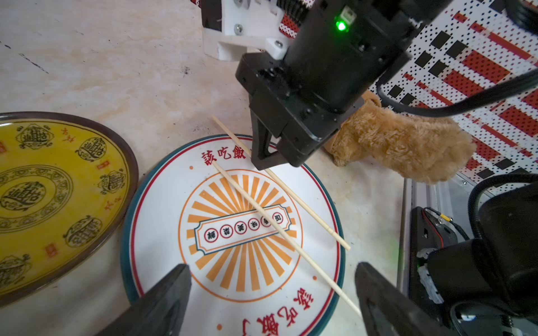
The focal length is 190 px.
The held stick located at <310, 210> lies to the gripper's right.
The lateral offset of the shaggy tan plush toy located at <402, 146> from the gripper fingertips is 149 mm to the right.
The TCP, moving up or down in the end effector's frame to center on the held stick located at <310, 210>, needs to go 52 mm down.
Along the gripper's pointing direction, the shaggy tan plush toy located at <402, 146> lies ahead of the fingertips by 140 mm.
